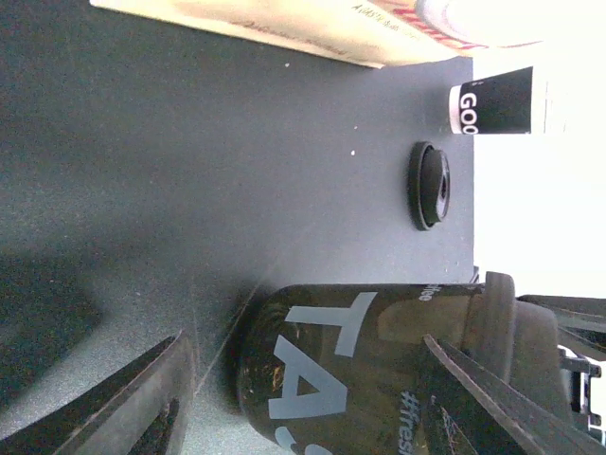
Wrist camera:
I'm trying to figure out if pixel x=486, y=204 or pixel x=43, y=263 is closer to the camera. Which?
pixel x=43, y=263
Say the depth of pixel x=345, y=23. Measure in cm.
14.0 centimetres
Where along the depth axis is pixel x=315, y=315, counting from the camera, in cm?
13.0 centimetres
